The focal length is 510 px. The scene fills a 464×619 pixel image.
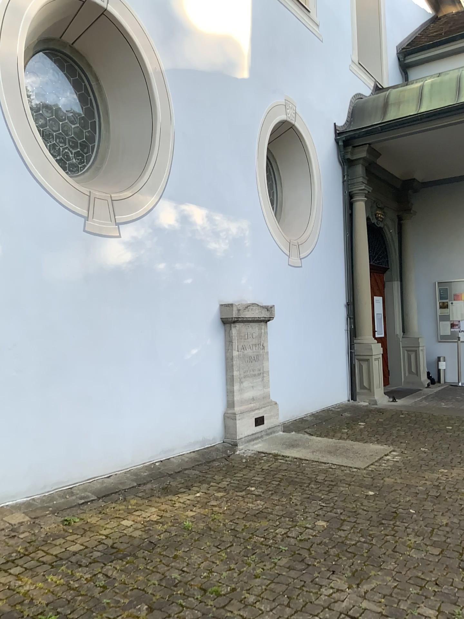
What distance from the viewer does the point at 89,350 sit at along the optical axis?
169 inches

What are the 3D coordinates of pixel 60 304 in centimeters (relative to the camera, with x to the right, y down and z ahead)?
(-135, 2, 408)

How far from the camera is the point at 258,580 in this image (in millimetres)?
2697

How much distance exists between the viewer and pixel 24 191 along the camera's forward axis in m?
3.86

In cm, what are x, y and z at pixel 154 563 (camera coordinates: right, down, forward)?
(-43, 147, 289)

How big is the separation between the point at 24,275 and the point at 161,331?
1493 mm

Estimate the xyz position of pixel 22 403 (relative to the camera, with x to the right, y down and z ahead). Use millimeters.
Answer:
(-1522, 735, 3740)

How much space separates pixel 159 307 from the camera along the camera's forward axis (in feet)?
16.2

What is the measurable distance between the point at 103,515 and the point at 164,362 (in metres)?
1.62

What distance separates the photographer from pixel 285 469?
4.72 metres

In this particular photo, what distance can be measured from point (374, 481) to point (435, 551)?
1.32 metres

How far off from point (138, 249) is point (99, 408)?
1.49 m

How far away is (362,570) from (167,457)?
245 centimetres

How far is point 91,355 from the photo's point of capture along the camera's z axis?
170 inches

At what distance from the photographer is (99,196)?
4492 millimetres

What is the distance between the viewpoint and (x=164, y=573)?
9.12ft

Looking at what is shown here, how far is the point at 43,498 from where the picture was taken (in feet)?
12.6

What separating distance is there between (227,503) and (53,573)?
4.65ft
